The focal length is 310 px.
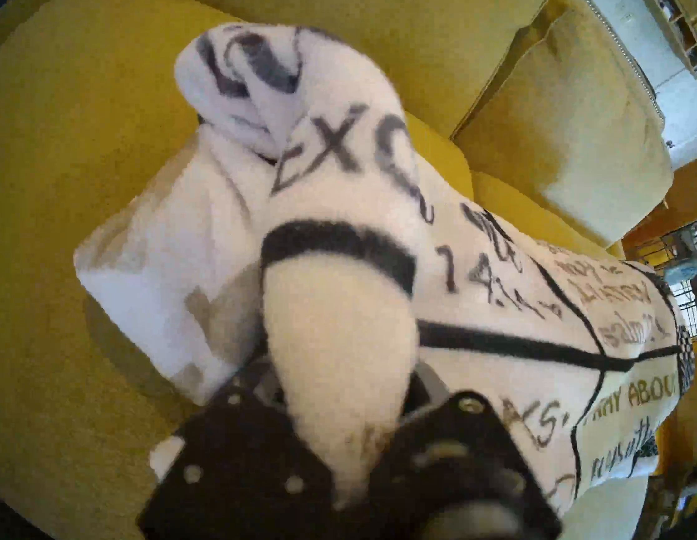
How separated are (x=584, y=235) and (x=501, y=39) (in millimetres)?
484

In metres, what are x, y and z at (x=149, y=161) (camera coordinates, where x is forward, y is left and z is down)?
(0.194, 0.138, -0.075)

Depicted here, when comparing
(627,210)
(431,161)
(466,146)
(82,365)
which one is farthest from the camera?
(627,210)

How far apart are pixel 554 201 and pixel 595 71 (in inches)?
10.02

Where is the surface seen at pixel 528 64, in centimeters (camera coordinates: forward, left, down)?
(42.2, -29.2, -33.3)

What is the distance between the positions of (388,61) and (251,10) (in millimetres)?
186

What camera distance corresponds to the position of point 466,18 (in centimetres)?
34.7

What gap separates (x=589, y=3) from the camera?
1.522ft

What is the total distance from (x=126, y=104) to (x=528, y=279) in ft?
1.069

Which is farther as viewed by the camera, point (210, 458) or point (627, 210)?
point (627, 210)

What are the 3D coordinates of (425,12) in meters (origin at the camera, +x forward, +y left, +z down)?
(0.337, -0.099, -0.331)

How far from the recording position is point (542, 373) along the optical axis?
0.165m

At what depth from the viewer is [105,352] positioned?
14.7cm

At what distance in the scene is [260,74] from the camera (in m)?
0.105

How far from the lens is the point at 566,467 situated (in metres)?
0.177

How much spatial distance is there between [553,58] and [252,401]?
2.003ft

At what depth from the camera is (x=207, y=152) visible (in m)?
0.124

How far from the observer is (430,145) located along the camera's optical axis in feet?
1.274

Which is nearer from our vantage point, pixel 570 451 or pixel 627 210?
pixel 570 451

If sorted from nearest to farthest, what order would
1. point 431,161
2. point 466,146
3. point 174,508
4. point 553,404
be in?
1. point 174,508
2. point 553,404
3. point 431,161
4. point 466,146

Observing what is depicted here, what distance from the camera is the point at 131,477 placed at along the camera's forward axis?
0.132 metres

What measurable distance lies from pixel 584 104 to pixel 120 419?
704 millimetres

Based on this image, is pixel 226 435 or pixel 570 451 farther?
pixel 570 451
